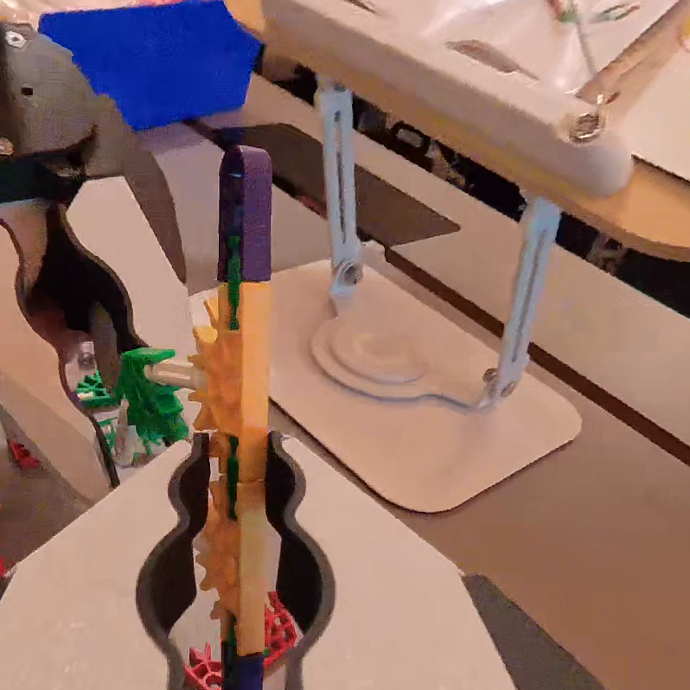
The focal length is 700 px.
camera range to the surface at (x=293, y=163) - 70.9 centimeters
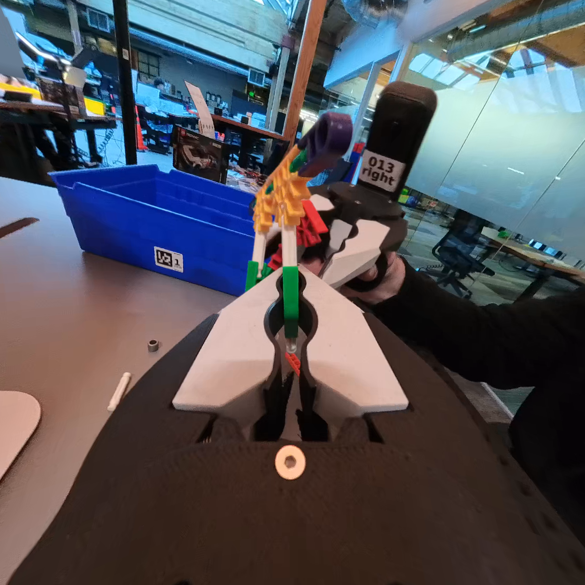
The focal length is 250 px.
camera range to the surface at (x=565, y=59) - 259.2 centimeters
